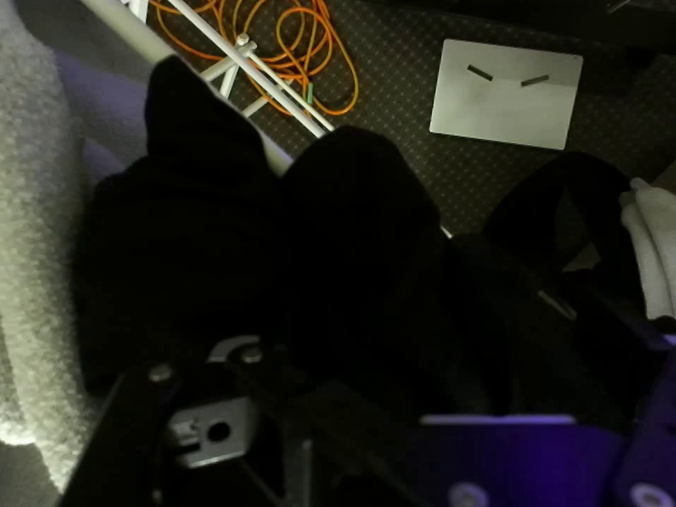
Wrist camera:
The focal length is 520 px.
Let me know the length of the silver laptop.
A) 6.7 in B) 11.8 in
Answer: B)
Hey, how wide's the silver laptop?
A) 4.9 in B) 7.8 in C) 3.1 in D) 12.4 in
Answer: B)
